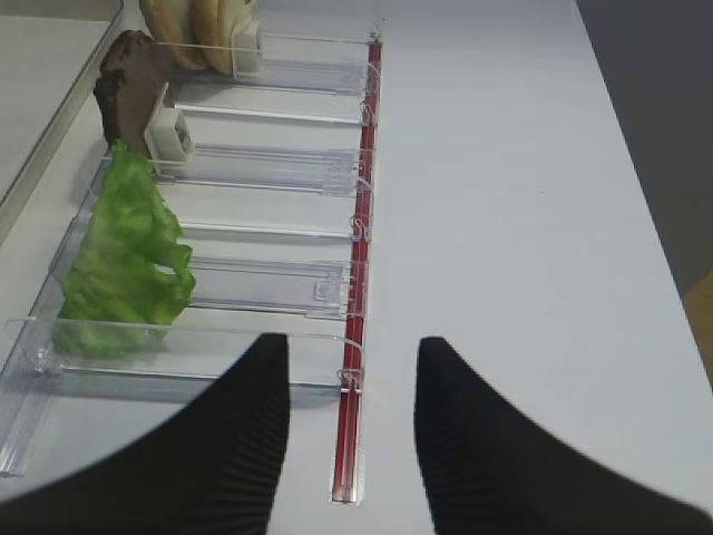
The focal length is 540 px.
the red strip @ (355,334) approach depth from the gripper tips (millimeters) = 172
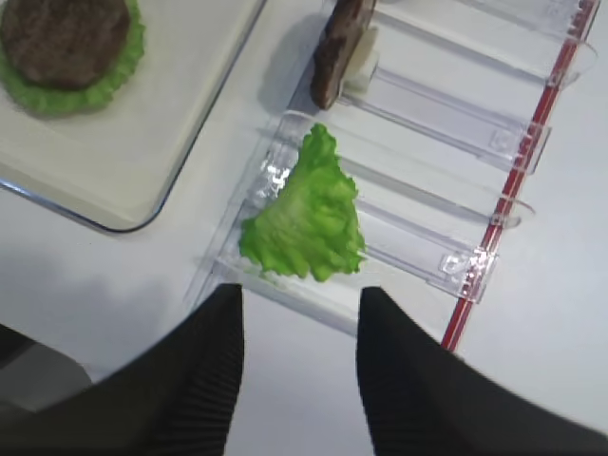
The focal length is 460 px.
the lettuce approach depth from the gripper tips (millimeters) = 149
